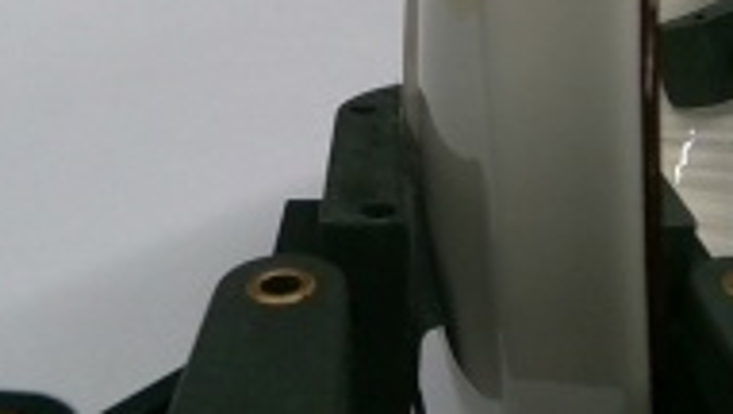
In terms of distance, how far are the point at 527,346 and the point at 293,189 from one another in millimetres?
221

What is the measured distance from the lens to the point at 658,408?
69mm

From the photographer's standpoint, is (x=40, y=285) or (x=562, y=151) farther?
(x=40, y=285)

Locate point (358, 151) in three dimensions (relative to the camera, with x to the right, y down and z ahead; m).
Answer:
(-0.001, -0.007, 0.096)

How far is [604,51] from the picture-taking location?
2.46 inches

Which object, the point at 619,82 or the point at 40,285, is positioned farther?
the point at 40,285

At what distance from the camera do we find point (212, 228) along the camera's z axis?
269mm

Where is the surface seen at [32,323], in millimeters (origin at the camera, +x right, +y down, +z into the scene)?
(-92, 32, 236)

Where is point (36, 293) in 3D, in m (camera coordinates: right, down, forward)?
(-0.094, 0.024, 0.244)

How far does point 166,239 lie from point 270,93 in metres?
0.08

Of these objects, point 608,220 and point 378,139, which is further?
point 378,139

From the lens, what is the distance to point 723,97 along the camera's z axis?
199 millimetres

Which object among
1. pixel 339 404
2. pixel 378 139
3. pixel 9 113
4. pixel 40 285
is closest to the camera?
pixel 339 404

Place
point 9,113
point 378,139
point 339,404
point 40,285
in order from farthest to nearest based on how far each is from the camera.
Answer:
point 9,113 → point 40,285 → point 378,139 → point 339,404

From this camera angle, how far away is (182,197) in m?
0.28

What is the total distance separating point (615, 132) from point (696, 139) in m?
0.16

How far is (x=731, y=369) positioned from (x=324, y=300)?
0.03 meters

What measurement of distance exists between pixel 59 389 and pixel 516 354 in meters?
0.18

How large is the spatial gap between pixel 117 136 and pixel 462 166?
0.24m

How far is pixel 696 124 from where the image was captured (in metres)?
0.21

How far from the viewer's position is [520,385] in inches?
2.77

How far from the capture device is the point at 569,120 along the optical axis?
0.06m

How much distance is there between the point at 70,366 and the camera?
0.23m
